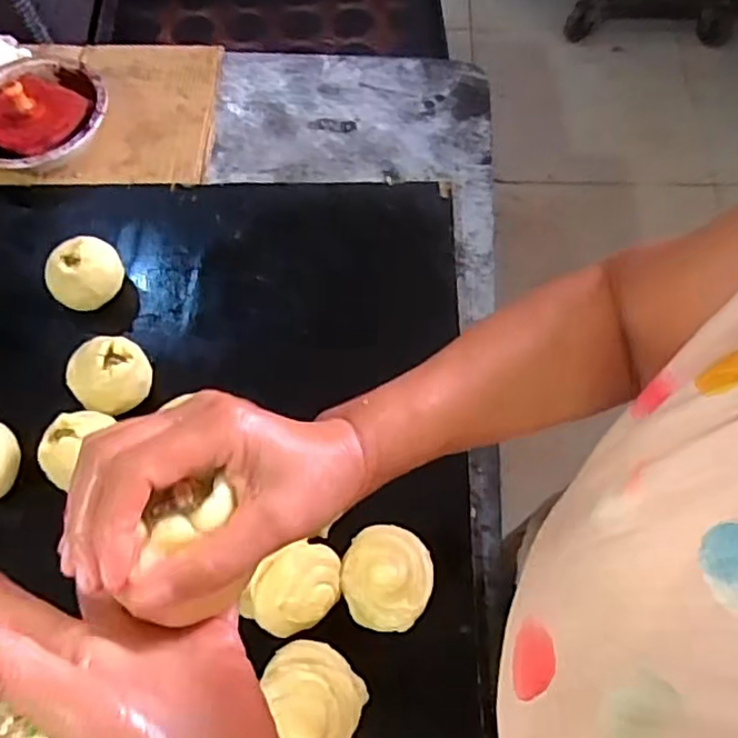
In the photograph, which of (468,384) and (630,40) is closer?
(468,384)

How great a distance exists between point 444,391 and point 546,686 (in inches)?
5.71

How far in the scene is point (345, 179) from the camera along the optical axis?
849 millimetres

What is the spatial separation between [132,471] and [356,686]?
385mm

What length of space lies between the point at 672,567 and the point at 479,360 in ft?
0.456

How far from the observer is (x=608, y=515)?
0.301 m

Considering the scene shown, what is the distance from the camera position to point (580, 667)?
28.9cm

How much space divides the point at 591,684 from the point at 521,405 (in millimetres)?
142

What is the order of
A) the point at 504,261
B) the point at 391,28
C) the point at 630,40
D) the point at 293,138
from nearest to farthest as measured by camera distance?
the point at 293,138 → the point at 391,28 → the point at 504,261 → the point at 630,40

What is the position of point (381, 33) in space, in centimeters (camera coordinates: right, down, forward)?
(2.2, -58.9, 118.2)

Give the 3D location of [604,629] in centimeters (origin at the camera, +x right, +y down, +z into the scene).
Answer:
(10.0, 11.1, 28.7)

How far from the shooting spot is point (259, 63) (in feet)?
3.105

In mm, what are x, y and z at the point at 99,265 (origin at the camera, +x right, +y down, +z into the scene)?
(-285, -110, 711)

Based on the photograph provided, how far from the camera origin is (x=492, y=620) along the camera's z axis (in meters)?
0.609

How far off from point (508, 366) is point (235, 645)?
7.62 inches

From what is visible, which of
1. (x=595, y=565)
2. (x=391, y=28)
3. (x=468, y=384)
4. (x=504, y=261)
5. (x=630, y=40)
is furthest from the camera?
(x=630, y=40)

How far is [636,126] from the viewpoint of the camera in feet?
6.156

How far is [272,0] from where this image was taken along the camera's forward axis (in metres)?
1.239

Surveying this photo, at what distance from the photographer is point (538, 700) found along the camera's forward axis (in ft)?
0.990

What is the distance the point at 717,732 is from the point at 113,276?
2.199 ft

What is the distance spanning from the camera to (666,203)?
69.67 inches

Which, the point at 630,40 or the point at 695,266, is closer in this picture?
the point at 695,266

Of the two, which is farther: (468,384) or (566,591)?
(468,384)
